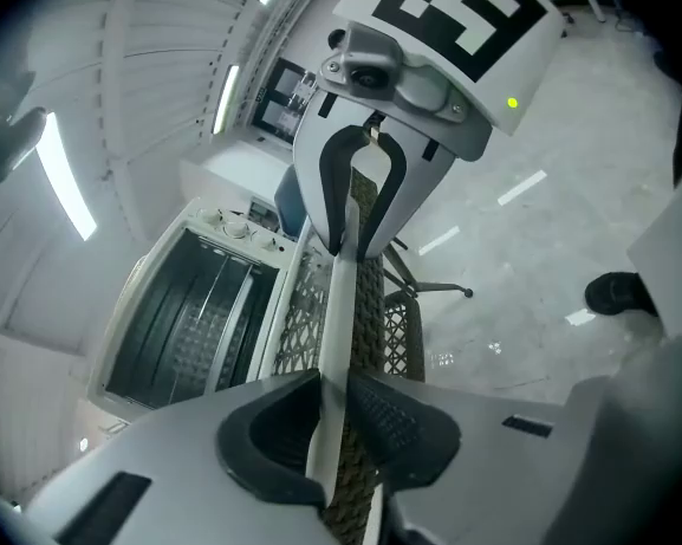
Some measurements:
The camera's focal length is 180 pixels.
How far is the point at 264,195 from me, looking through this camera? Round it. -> 2.81 meters or so.
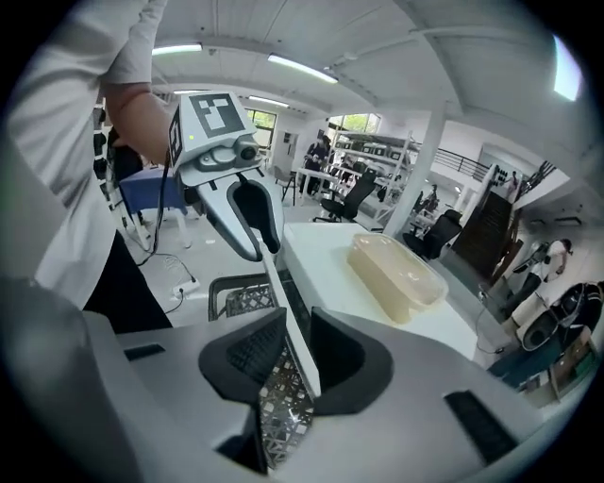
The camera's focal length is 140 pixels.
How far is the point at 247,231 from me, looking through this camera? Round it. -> 0.14 meters or so.
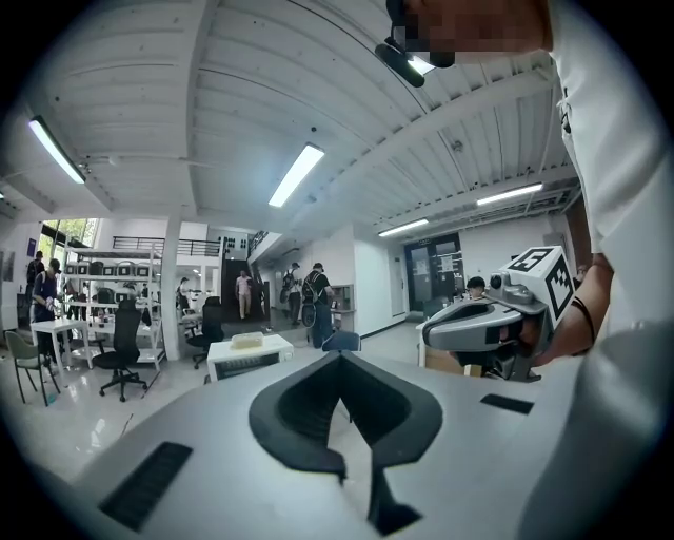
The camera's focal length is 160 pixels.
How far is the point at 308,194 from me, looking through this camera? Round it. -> 2.68 meters or so.
